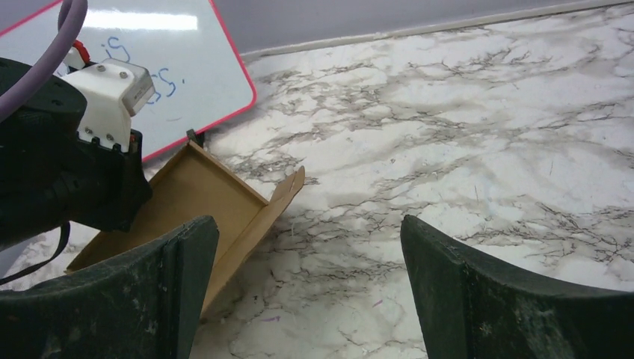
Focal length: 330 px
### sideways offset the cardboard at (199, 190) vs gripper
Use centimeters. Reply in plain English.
13.7 cm left, more or less.

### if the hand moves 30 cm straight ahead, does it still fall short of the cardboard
no

